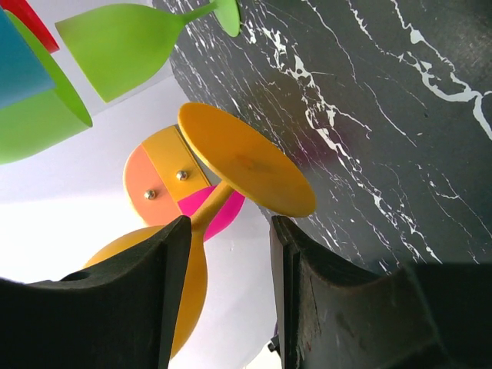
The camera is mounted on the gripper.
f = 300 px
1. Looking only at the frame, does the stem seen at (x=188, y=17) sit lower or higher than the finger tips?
Higher.
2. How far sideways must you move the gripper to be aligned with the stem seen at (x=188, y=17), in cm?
Left 4.9 centimeters.
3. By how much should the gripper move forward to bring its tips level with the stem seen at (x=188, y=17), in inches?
Approx. 10.3 inches.
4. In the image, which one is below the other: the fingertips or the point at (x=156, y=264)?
The point at (x=156, y=264).
